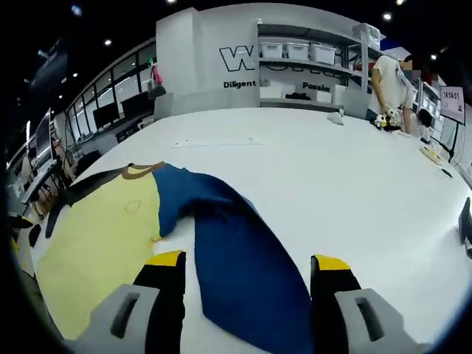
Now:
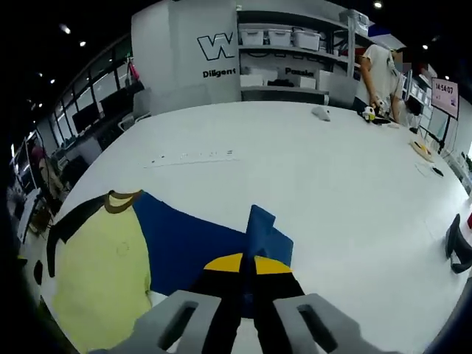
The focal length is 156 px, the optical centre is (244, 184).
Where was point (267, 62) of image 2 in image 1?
[285, 76]
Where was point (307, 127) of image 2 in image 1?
[323, 127]
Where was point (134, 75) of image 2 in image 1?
[157, 79]
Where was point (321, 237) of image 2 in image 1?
[342, 203]
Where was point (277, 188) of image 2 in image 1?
[297, 165]
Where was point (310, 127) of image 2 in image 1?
[326, 127]
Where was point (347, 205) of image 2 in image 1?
[364, 183]
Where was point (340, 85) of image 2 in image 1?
[354, 99]
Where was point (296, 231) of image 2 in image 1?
[317, 196]
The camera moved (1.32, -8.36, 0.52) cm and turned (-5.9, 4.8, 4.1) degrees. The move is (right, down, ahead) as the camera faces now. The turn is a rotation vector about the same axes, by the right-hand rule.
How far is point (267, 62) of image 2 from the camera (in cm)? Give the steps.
In image 1: (285, 76)
Lens distortion: too large to triangulate
Estimated depth ~ 182.4 cm
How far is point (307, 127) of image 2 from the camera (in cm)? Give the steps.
In image 1: (323, 127)
Lens distortion: too large to triangulate
Estimated depth ~ 51.4 cm
